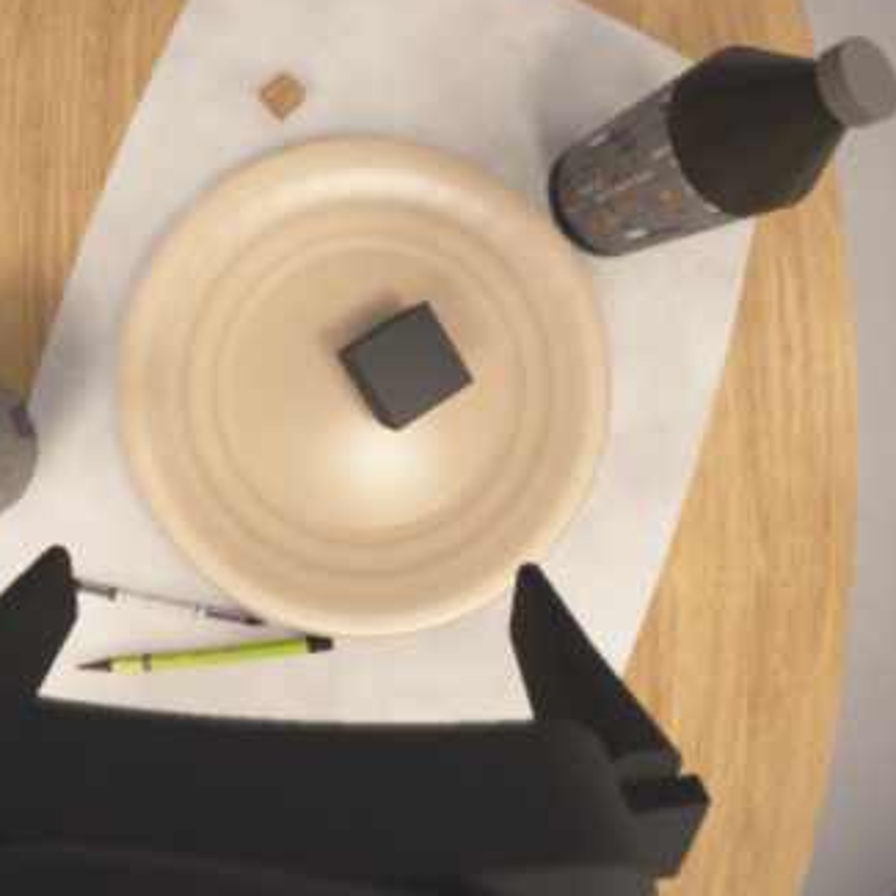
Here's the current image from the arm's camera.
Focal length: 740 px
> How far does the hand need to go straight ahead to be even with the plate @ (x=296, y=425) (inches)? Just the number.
9.0
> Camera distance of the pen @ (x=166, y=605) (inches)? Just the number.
13.5
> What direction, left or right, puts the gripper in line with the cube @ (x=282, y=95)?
left
